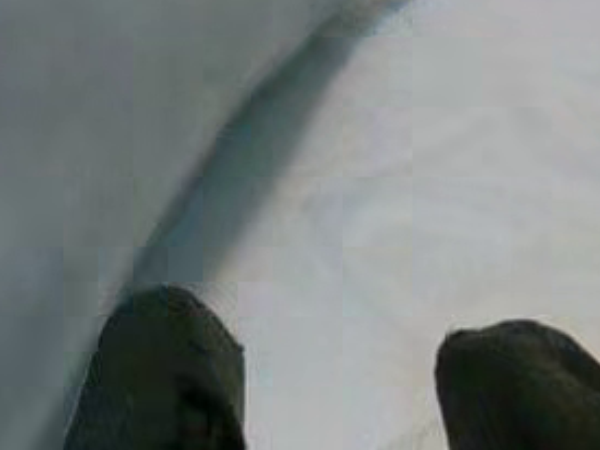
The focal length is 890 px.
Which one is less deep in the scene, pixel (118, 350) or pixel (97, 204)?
pixel (118, 350)

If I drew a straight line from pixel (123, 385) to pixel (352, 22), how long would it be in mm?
280 mm

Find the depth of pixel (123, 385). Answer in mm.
76 mm

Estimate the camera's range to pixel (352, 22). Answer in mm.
340 mm

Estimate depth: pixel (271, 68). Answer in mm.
266 mm

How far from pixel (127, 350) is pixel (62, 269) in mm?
100 mm

